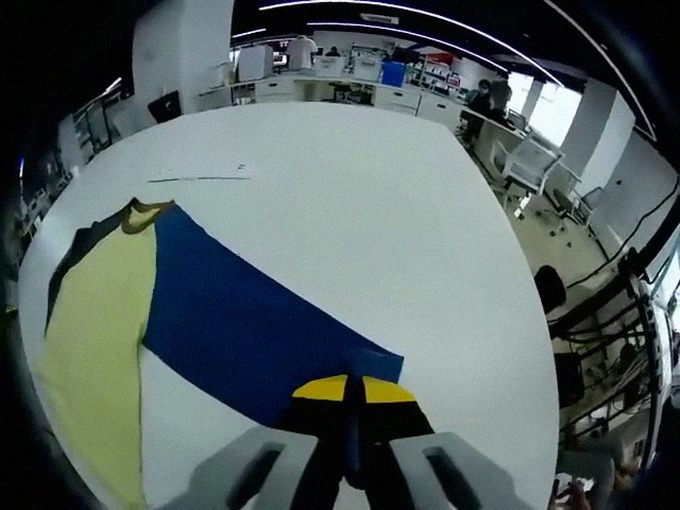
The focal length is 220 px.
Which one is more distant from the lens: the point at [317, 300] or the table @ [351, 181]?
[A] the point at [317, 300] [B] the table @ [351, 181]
B
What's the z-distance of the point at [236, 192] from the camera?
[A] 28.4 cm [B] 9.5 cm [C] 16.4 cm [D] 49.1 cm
A
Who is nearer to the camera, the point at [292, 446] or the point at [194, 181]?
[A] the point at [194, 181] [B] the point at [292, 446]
B
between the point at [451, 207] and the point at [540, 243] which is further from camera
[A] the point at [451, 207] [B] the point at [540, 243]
B
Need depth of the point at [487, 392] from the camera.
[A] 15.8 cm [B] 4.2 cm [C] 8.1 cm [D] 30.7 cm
A
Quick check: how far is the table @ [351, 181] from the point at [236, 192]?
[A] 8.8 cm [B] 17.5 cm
B
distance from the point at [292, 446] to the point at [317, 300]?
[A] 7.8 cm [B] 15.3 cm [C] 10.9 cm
B
